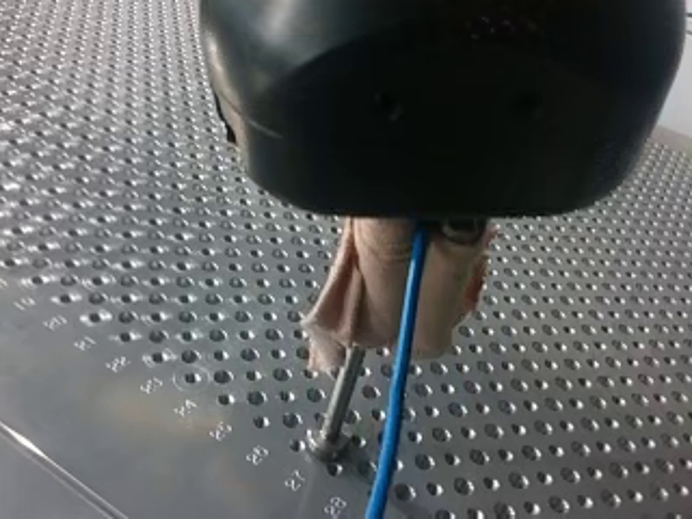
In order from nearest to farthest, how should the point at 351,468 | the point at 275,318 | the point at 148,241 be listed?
the point at 351,468 < the point at 275,318 < the point at 148,241

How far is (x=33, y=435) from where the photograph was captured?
266 mm

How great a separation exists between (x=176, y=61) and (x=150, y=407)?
40.3 centimetres

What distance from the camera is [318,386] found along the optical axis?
1.044 feet

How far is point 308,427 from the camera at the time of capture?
0.976 ft

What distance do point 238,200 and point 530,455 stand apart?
0.244m

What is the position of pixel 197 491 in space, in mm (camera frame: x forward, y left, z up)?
(260, 59, -92)

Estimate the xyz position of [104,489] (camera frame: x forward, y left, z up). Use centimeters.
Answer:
(25.3, 9.2, -8.8)

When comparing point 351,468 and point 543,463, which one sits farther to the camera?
point 543,463

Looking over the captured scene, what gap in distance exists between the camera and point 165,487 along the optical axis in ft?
0.849

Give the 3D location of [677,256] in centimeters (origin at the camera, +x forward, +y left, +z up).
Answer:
(50.7, -25.9, 0.3)

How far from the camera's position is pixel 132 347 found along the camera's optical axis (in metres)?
0.315

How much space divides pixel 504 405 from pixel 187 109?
34.5cm

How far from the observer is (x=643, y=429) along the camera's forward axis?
0.341 metres

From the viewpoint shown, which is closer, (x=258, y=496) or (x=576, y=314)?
(x=258, y=496)

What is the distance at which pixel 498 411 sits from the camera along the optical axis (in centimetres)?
33.0

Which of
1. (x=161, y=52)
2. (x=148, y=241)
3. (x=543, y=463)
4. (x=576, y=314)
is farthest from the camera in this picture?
(x=161, y=52)

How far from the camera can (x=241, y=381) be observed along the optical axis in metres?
0.311

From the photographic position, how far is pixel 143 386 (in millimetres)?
298

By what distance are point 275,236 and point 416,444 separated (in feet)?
0.557

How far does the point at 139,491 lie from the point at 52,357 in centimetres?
8.3

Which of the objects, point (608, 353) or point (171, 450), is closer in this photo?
point (171, 450)

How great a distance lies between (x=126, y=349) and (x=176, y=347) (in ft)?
0.074
